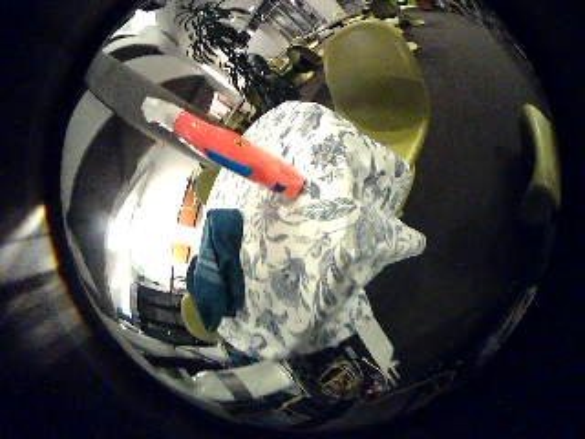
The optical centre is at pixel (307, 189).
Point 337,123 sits 27.7 centimeters from the camera.
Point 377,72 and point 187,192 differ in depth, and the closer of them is point 377,72.
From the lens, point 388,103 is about 46.0 centimeters away.
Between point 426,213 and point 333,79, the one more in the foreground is point 333,79.
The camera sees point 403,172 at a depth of 39.5 centimeters.
